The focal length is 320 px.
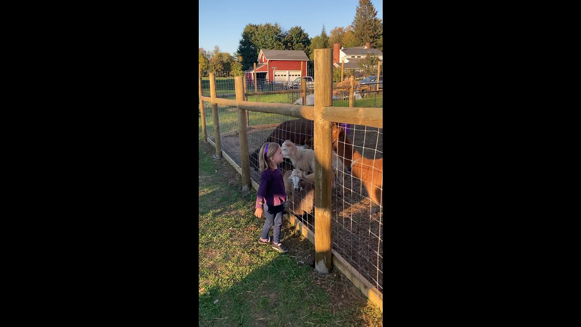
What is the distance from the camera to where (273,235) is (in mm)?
4371

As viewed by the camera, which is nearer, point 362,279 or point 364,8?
point 362,279

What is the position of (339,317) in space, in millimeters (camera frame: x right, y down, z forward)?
(425, 1324, 2758)

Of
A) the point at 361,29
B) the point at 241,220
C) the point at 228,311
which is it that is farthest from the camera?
the point at 361,29

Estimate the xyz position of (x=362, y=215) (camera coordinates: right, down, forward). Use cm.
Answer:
(107, 78, 477)

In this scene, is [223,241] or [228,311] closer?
[228,311]

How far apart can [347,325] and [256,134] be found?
7898 mm

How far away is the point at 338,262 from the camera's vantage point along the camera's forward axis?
3.38 meters

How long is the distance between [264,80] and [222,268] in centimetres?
1267

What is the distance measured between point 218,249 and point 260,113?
10.0 metres

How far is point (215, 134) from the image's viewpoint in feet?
27.9

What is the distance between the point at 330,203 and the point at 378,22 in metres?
71.1

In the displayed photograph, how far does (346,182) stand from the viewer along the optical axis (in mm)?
5887

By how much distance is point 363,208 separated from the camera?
5.02 m

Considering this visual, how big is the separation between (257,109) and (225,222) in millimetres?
1822

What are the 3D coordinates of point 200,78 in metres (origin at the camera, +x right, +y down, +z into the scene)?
(-3.15, -2.96, 11.20)

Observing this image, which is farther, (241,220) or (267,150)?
(241,220)

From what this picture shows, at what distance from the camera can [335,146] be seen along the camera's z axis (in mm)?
6520

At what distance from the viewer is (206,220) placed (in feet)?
16.0

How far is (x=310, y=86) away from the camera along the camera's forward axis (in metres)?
17.0

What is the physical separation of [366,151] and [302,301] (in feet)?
19.8

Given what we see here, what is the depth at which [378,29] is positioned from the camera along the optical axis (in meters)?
64.6

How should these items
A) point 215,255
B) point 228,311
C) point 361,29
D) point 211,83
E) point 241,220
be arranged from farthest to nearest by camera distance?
point 361,29 > point 211,83 > point 241,220 > point 215,255 > point 228,311
